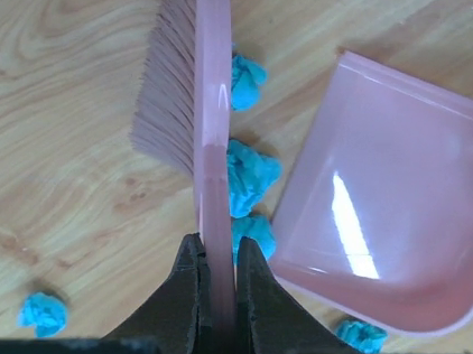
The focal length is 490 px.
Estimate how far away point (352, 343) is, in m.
0.340
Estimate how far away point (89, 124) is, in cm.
27.6
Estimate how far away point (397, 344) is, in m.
0.361
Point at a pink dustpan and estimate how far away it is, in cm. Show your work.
Location: (418, 189)
Edge pixels: (363, 317), (459, 95)
Size in the image = √((459 - 363)² + (317 - 95)²) = 242 px
Physical size ≈ 14.9 cm
Distance = focal length · physical size / size in the image = 490 · 14.9 / 242 = 30.2 cm
